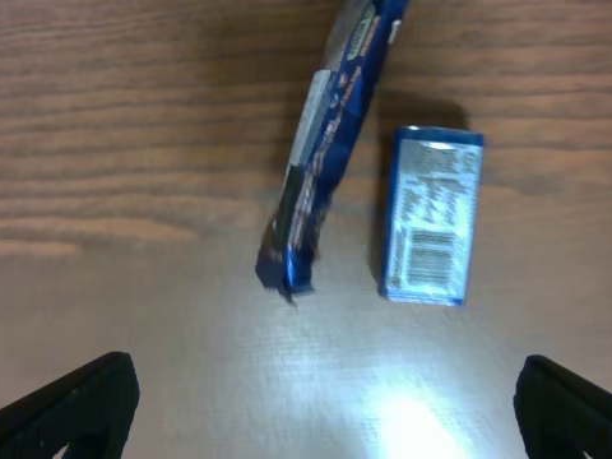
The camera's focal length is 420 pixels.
What's the z-distance of the bar at pixel (330,140) from the camera (centimeters)?
17.5

Depth to the packet at pixel (434,219), please. Use centimeters.
17.9

How far is the spot at pixel (121,383) from me, looking through this camera (centimeters)?
9.2

Is distance camera to the spot at pixel (225,144) smaller than 10cm?
No

Range to the spot at pixel (355,325) (centimeters)?
21.1

what is distance of the spot at pixel (545,200) to the camera
Use centimeters.
19.8

I'd like to know the distance between the packet at pixel (434,219) and the bar at pixel (330,140). Use centimeters.
5.7

What distance is there between the spot at pixel (121,383) and the spot at pixel (593,357) (centimeters)?
22.3

